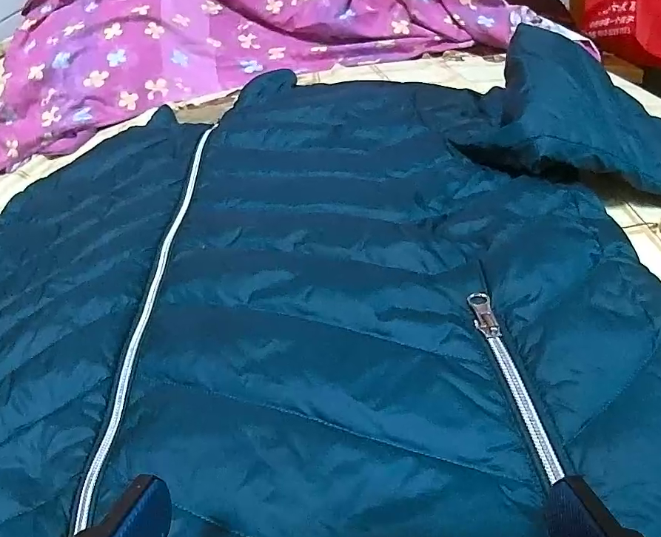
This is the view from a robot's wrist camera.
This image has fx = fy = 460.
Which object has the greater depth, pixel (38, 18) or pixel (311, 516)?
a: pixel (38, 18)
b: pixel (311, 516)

a

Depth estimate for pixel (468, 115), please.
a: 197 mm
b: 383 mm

b

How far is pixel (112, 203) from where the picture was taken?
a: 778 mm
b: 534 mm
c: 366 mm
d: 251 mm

c

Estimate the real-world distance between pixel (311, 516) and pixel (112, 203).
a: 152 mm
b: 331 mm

b

